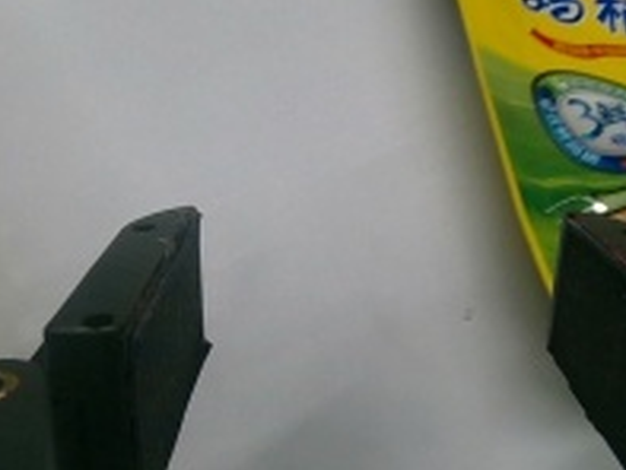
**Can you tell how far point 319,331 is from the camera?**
about 0.142 m

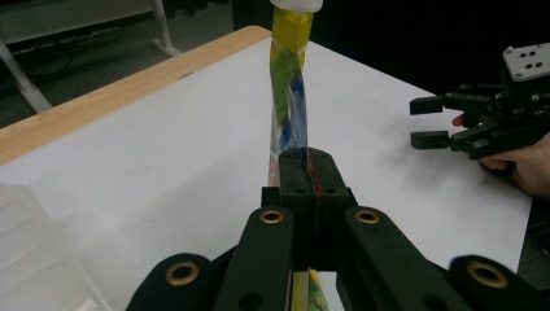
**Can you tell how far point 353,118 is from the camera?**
about 0.424 m

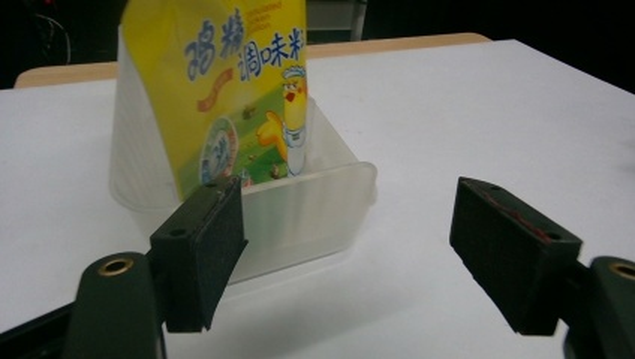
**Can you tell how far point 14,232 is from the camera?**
about 0.224 m

